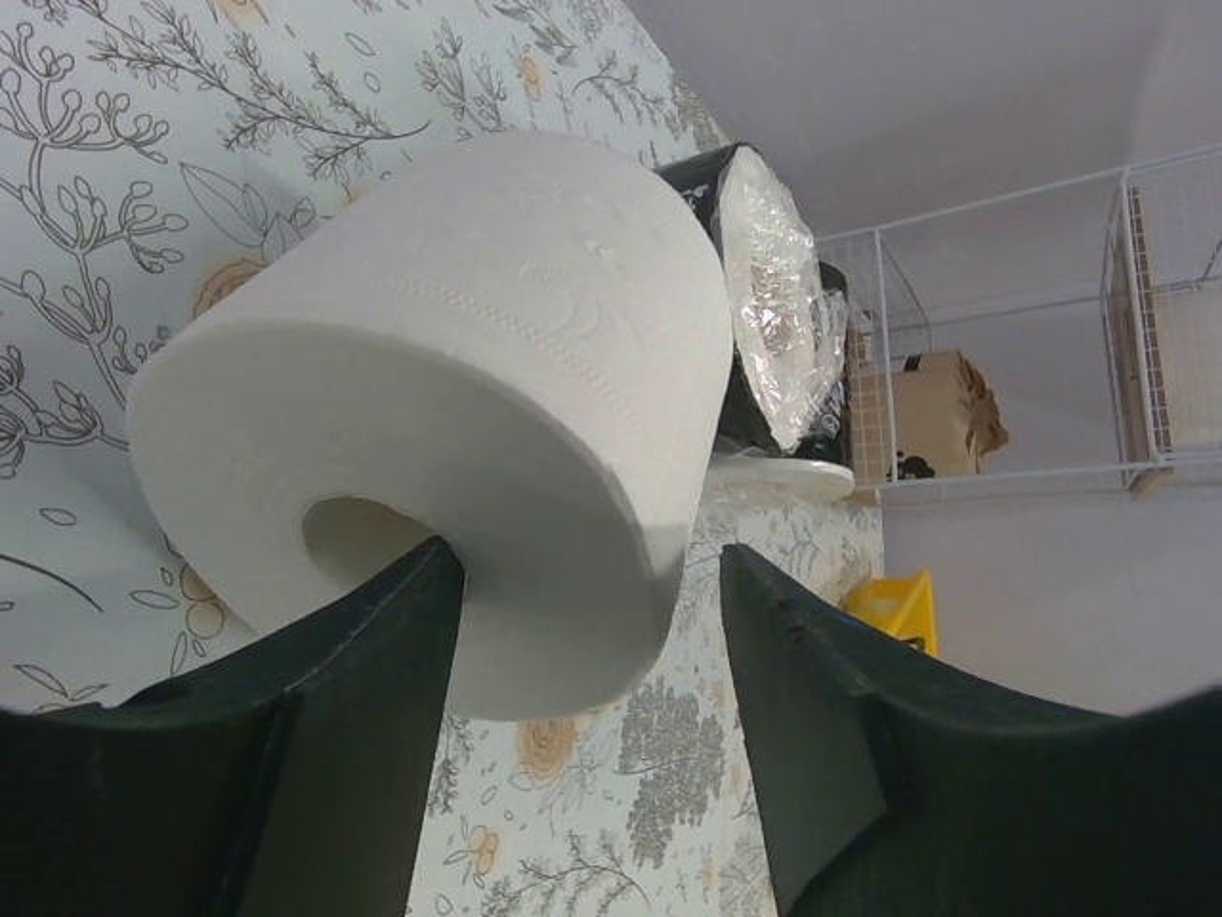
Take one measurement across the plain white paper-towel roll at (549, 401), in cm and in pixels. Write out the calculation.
Actual size ≈ 13.6 cm
Opposite edges: (250, 623), (722, 275)
Size in pixels = √((722 − 250)² + (623 − 275)²) = 586 px
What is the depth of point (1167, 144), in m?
0.59
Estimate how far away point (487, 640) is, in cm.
14.9
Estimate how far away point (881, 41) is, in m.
0.47
